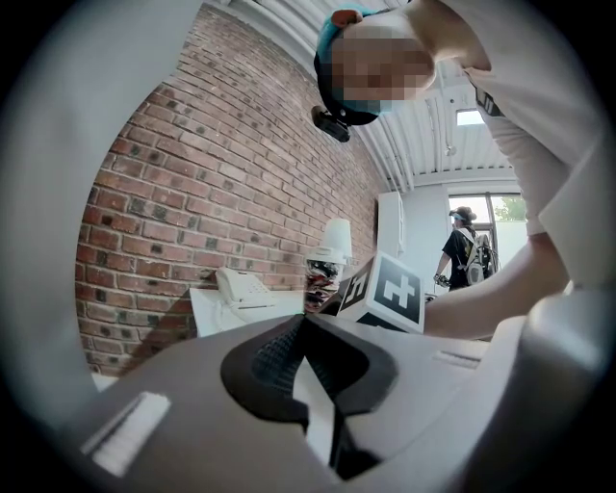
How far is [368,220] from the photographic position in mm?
1652

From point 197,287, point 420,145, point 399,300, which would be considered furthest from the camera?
point 420,145

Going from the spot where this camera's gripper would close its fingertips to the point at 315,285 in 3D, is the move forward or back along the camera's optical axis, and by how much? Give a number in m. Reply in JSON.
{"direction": "forward", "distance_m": 0.170}

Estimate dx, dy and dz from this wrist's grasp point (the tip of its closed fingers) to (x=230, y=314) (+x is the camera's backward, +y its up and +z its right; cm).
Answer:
(-19.3, -11.3, -18.8)

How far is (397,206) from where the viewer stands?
163.0 cm

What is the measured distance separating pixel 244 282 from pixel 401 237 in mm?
1963

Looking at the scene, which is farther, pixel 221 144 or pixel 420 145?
pixel 420 145

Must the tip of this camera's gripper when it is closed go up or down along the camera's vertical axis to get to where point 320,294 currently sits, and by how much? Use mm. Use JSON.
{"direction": "down", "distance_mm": 44}

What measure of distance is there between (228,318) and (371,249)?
1.75m

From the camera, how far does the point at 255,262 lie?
61.1cm

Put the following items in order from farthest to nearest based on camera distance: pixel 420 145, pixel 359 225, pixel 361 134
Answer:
pixel 420 145 → pixel 361 134 → pixel 359 225

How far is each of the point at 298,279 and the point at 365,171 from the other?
5.214ft

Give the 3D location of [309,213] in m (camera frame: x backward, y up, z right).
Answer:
(-0.867, 0.188, 0.018)

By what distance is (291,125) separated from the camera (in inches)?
29.09

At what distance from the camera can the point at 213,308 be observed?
1.021ft

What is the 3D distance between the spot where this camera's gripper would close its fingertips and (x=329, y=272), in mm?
170

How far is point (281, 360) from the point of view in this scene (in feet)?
0.25

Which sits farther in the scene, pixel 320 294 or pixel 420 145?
pixel 420 145

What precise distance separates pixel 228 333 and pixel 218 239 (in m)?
0.51

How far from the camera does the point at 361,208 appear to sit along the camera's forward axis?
4.886 ft

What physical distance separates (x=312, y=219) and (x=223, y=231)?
0.53 metres

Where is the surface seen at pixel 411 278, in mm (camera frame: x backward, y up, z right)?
(-131, -36, 110)

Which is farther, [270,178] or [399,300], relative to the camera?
[270,178]

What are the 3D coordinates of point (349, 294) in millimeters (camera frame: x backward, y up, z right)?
(-152, -55, 48)

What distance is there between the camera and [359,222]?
1.45 meters

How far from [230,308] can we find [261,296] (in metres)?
0.12

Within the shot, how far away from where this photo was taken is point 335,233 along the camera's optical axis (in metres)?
0.65
